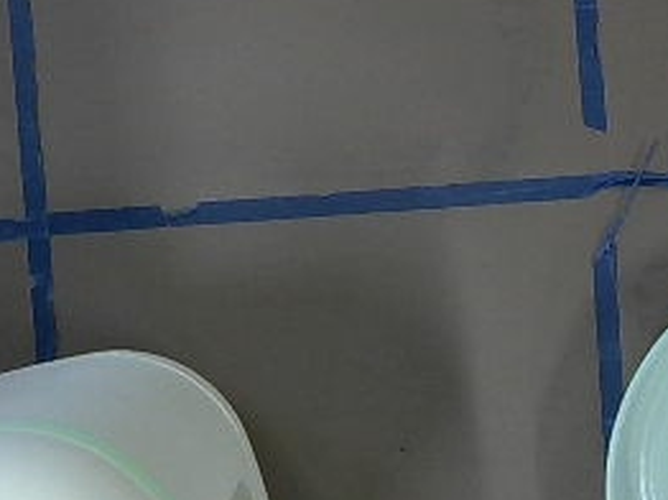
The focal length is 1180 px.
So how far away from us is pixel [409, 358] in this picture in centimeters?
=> 52.3 centimetres
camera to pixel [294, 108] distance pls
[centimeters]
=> 51.4 centimetres
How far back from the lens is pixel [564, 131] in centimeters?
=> 50.4 centimetres
